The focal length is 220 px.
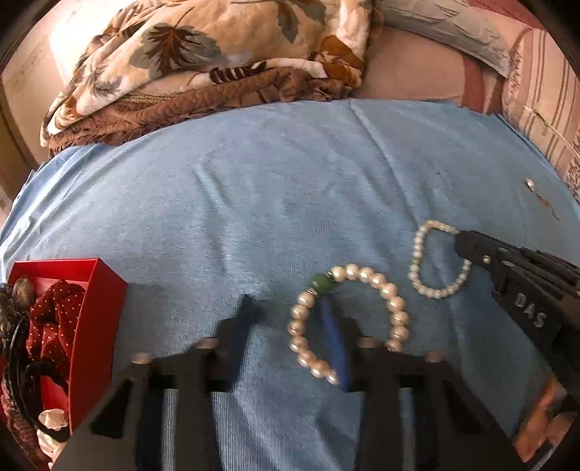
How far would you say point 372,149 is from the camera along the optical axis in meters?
0.201

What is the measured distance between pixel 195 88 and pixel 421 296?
1.258 ft

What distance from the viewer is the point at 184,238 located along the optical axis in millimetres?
156

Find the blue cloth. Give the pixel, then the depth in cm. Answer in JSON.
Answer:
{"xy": [254, 203], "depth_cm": 16.9}

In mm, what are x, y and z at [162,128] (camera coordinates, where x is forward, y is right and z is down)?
(294, -212, -193)

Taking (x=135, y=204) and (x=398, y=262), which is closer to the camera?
(x=398, y=262)

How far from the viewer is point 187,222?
16.4cm

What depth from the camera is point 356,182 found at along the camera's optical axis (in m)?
0.174

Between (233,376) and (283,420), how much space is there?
51 mm

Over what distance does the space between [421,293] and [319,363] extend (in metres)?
0.076

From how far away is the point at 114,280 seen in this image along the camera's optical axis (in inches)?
4.81

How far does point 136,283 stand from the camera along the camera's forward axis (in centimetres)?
13.7

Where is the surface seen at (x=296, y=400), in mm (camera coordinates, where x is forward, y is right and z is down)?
(93, 4, 81)

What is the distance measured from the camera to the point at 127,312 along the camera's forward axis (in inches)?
4.88

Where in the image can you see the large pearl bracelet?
(363, 283)

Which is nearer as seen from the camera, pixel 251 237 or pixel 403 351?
pixel 403 351

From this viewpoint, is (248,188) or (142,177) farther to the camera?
(142,177)

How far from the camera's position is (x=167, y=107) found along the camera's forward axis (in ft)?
0.903

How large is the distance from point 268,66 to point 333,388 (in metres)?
0.383
